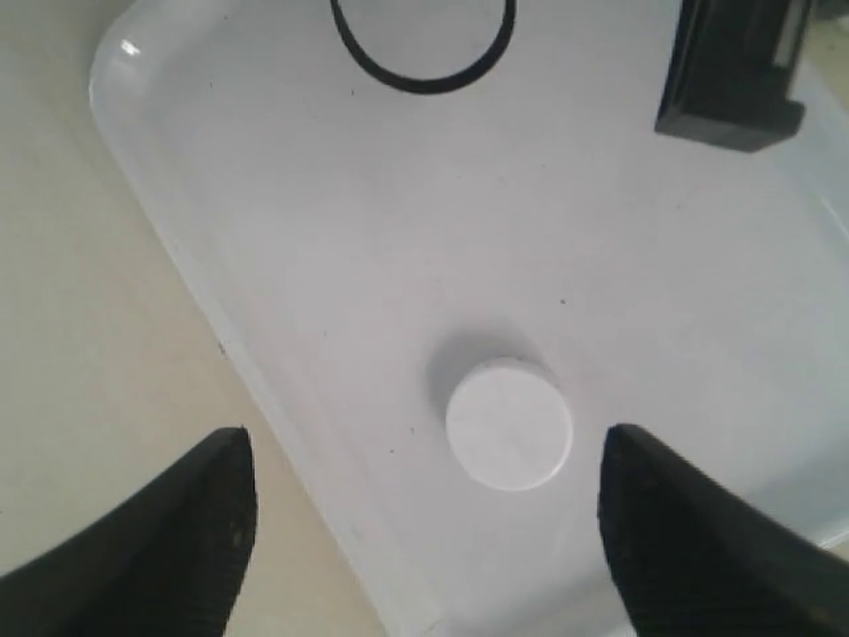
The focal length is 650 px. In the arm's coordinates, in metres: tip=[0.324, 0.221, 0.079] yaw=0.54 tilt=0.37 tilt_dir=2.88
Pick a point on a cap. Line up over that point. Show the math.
Cap: pixel (511, 424)
Where the gripper would land: (502, 368)
Gap right in the image ≈ 0.004 m
Gap up in the image ≈ -0.017 m
Image right, in the arm's axes = (cos(yaw), sin(yaw)) = (cos(0.54), sin(0.54)) = (0.858, 0.514)
Image up, in the arm's axes = (-sin(yaw), cos(yaw)) = (-0.514, 0.858)
Move = gap right × image right + gap up × image up = 0.004 × (0.858, 0.514) + (-0.017) × (-0.514, 0.858) = (0.012, -0.013) m
New position = tip + move = (0.324, 0.221) + (0.012, -0.013) = (0.336, 0.208) m
Length of the move = √(0.012² + (-0.013)²) = 0.018 m
Lined up before the move (within 0.02 m)? 0.018 < 0.02, so yes
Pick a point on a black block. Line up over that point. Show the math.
Black block: pixel (730, 80)
Where the gripper would land: (502, 368)
Gap right in the image ≈ 0.047 m
Gap up in the image ≈ 0.071 m
Image right, in the arm's axes = (cos(yaw), sin(yaw)) = (cos(0.54), sin(0.54)) = (0.858, 0.514)
Image up, in the arm's axes = (-sin(yaw), cos(yaw)) = (-0.514, 0.858)
Move = gap right × image right + gap up × image up = 0.047 × (0.858, 0.514) + 0.071 × (-0.514, 0.858) = (0.004, 0.085) m
New position = tip + move = (0.324, 0.221) + (0.004, 0.085) = (0.328, 0.306) m
Length of the move = √(0.004² + 0.085²) = 0.085 m
Lined up before the move (within 0.02 m)? 0.085 ≥ 0.02, so no
